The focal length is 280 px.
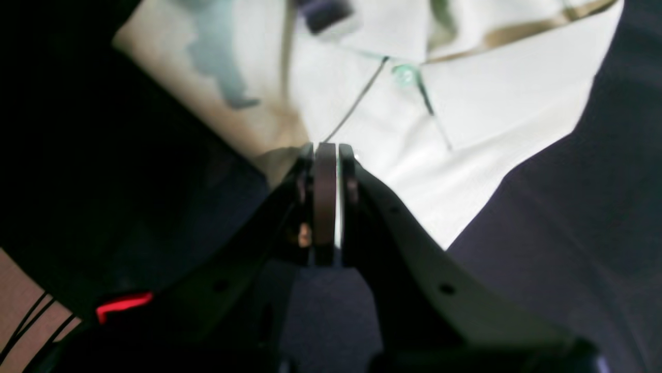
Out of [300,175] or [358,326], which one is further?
[358,326]

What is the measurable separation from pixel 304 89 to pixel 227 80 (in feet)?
0.130

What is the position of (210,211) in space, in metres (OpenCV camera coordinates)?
(-0.072, 0.014, 0.170)

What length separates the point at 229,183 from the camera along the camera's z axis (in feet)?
0.555

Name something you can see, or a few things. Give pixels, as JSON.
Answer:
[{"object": "label", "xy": [323, 13]}]

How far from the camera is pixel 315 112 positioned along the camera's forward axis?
0.140 metres

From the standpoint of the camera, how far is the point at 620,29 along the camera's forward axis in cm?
19.9

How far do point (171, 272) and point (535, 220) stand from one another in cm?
25.3

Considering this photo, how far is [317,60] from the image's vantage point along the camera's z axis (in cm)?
13.4

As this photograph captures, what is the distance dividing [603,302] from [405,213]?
0.893 ft

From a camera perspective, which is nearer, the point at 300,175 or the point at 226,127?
the point at 300,175

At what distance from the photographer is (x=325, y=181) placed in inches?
3.65

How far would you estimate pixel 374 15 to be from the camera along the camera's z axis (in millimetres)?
139

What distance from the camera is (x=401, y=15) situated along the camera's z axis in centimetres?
14.0

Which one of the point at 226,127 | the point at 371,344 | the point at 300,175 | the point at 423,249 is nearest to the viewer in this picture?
the point at 423,249

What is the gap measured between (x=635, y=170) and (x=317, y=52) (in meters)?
0.266

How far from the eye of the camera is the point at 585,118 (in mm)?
205

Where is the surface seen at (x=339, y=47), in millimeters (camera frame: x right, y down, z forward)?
(4, -66, 134)
